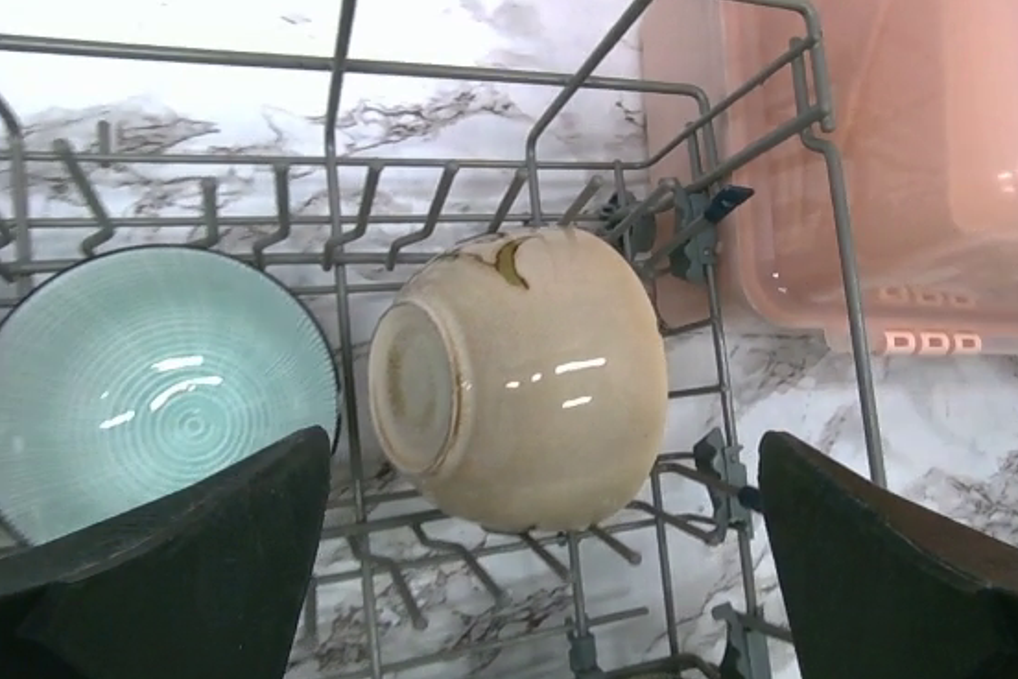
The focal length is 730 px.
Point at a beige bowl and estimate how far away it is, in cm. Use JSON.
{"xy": [519, 369], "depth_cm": 21.9}
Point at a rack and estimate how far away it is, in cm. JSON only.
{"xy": [388, 539], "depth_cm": 32.9}
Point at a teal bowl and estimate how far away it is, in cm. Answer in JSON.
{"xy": [157, 364], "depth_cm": 25.8}
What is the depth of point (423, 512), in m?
0.334
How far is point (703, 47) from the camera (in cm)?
31.8
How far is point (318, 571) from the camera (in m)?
0.316
